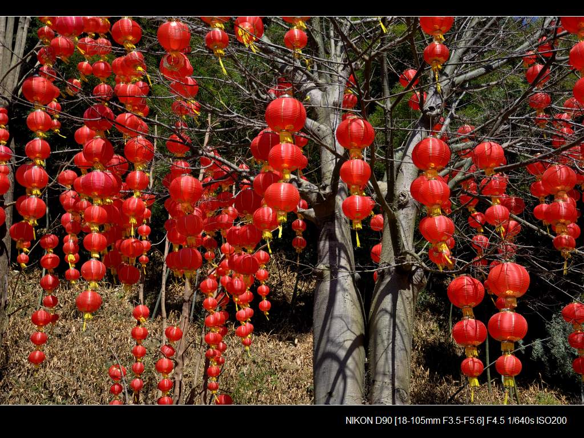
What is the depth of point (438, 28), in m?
3.24
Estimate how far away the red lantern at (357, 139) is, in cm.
331.4
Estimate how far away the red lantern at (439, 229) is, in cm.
332.8
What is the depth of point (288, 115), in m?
3.06
